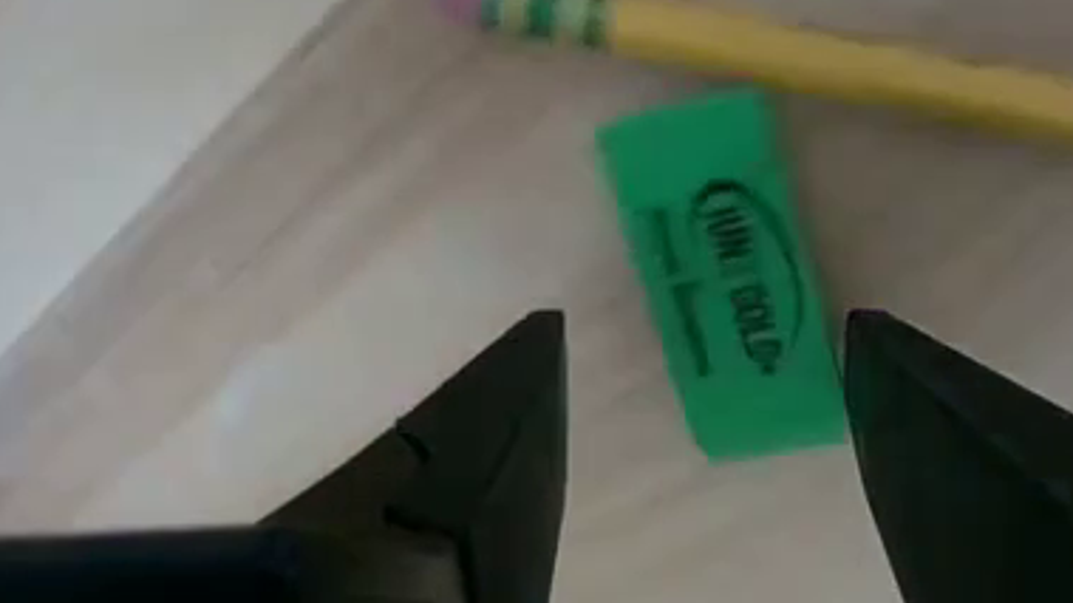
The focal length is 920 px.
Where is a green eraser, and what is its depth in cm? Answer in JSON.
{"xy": [695, 171], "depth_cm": 11.0}
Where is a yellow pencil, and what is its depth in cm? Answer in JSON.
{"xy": [533, 4], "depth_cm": 11.2}
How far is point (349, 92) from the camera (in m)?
0.122
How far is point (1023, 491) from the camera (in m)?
0.067
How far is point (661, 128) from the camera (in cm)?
10.9
